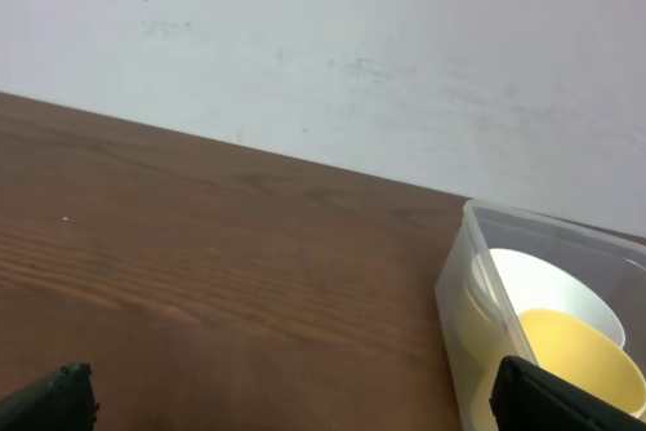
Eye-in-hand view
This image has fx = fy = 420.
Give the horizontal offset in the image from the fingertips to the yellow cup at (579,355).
right 18.9 centimeters
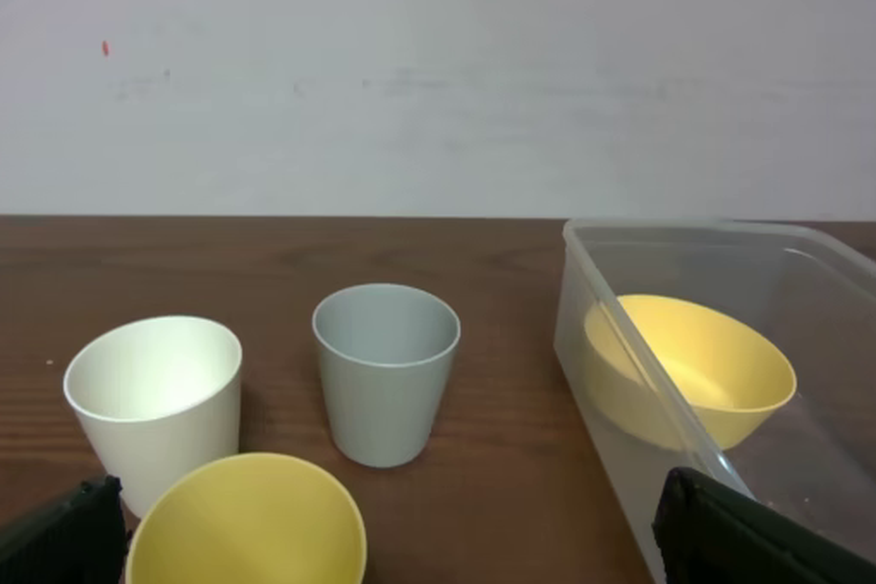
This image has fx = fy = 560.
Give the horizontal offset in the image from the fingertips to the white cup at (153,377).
left 11.9 centimeters
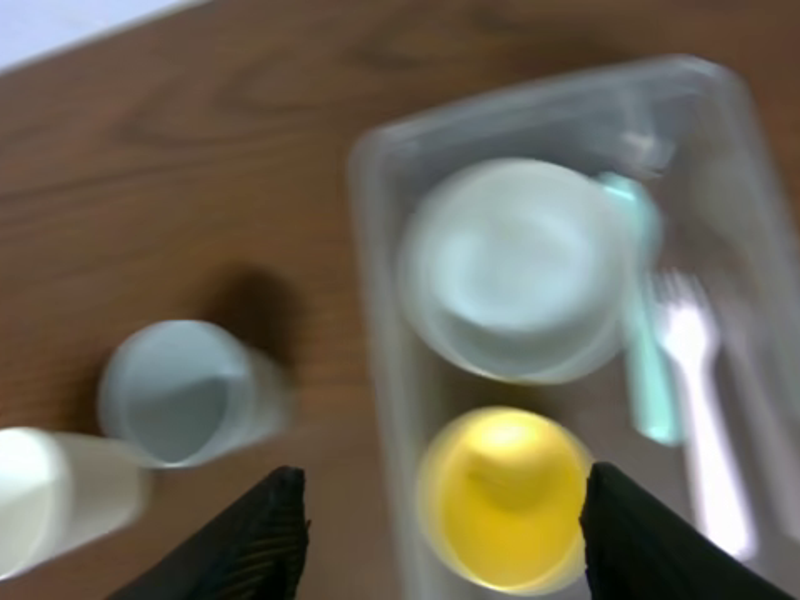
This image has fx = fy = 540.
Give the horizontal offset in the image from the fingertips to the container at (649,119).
right 11.0 centimeters
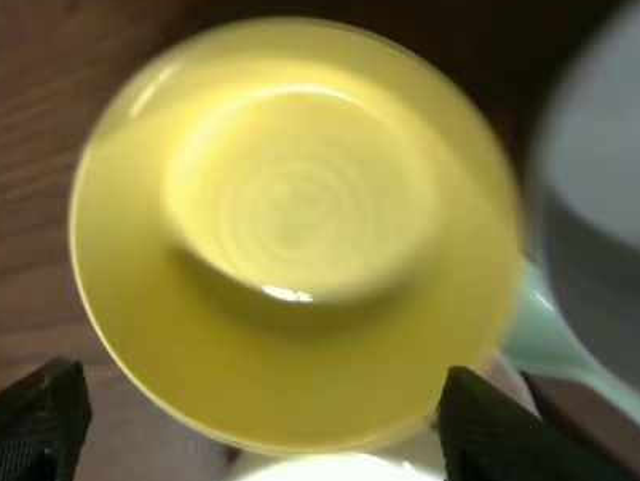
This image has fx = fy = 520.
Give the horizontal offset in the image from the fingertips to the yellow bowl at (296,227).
right 1.3 centimeters
